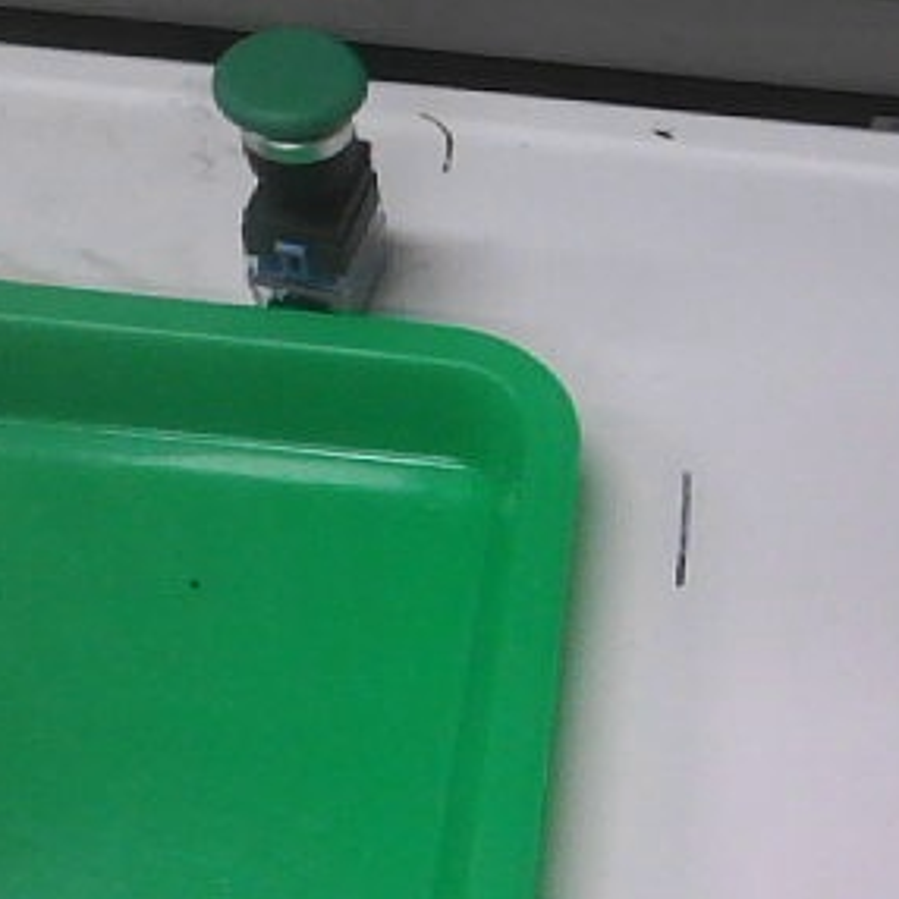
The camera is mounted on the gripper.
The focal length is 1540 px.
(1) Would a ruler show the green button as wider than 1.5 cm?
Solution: yes
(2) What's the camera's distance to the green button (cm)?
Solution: The green button sits 38.6 cm from the camera.
